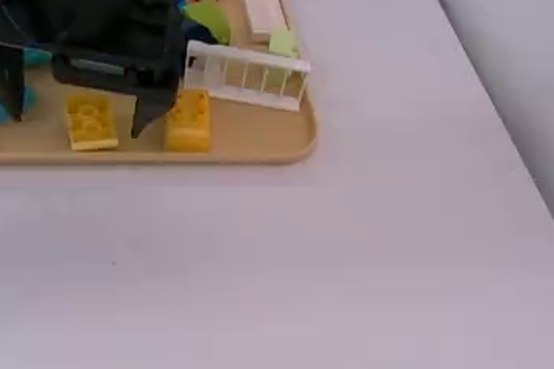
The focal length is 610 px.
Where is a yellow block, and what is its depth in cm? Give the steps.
Pixel: (189, 120)
Edge pixels: (165, 120), (209, 120)
Apparent size = 209 - 165 = 44 px
True size: about 3.2 cm
Distance from the camera = focal length * true size / apparent size = 610 * 3.2 / 44 = 44.4 cm
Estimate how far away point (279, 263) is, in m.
0.421
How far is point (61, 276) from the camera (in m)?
0.387
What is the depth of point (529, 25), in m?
0.545
